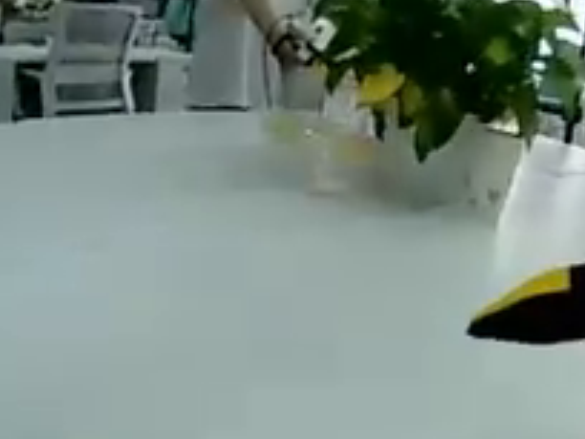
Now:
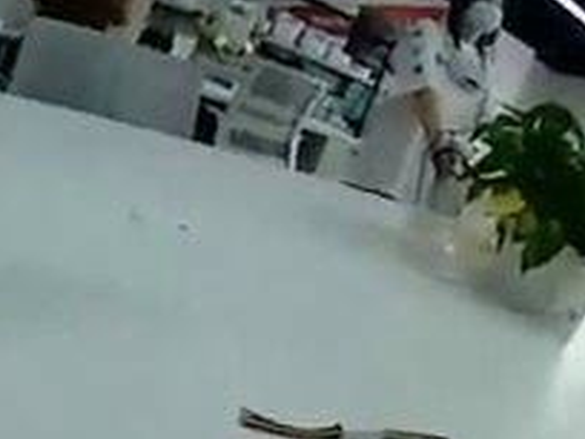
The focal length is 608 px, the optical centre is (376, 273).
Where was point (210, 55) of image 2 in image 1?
[17, 18]
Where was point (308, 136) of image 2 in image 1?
[137, 68]
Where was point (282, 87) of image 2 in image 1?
[99, 26]
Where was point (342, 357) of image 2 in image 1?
[228, 406]
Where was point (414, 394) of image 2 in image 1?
[351, 428]
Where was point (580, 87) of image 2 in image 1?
out of view
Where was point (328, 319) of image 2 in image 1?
[192, 337]
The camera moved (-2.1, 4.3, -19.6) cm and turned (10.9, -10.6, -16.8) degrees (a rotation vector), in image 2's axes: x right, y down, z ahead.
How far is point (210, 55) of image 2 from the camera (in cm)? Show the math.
Match in image 1: (17, 18)
Lens distortion: too large to triangulate
Depth by eye ≈ 412.9 cm
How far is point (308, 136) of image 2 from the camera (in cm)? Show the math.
Match in image 1: (137, 68)
Lens distortion: too large to triangulate
Depth by eye ≈ 350.4 cm
